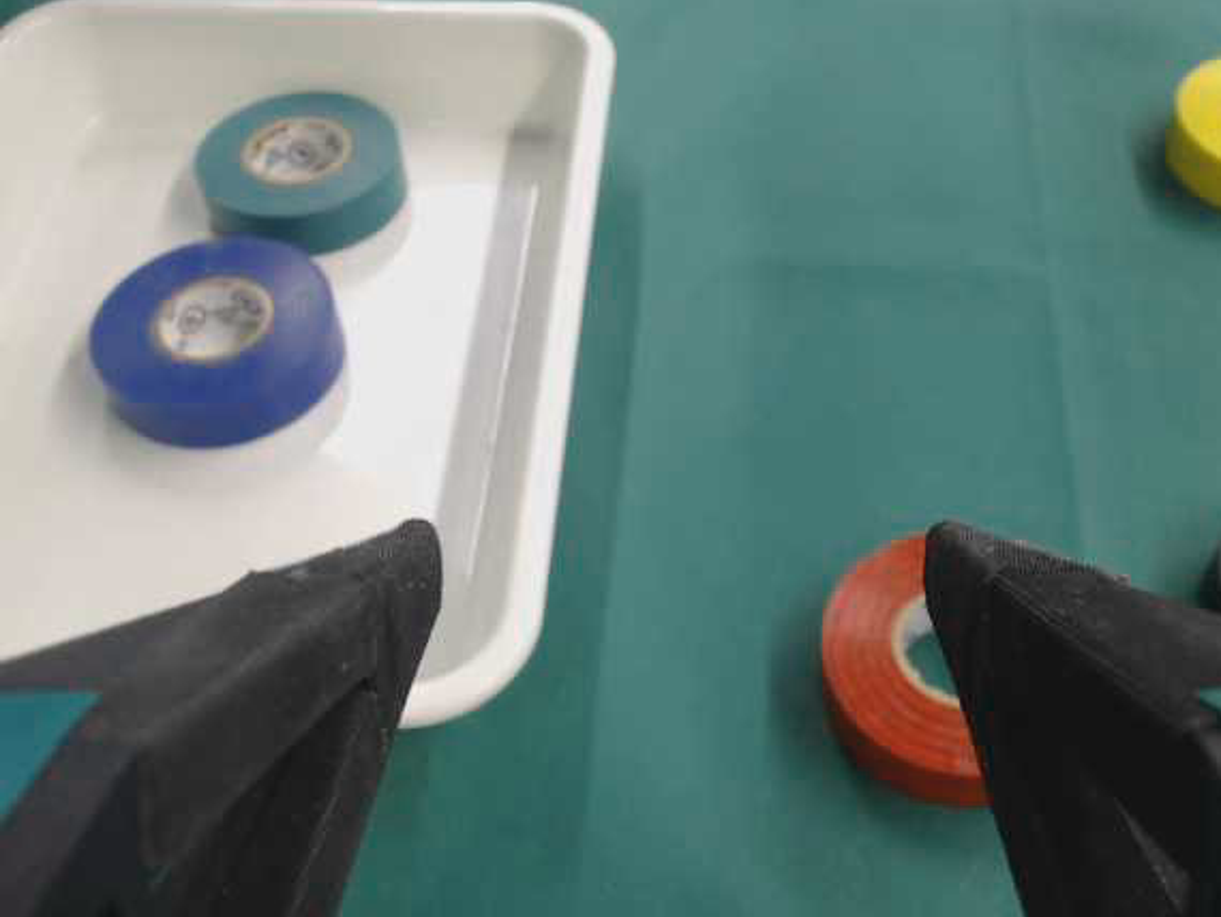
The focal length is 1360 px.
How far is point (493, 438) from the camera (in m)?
0.43
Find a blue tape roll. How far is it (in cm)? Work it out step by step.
Position in the image: (217, 343)
Endpoints: (104, 380), (333, 304)
Size in the image = √((333 − 104)² + (380 − 304)²) = 241 px
Physical size ≈ 7.3 cm
Distance = focal length × physical size / size in the image = 1360 × 7.3 / 241 = 41.2 cm
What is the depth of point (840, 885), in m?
0.34
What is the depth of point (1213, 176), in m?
0.48
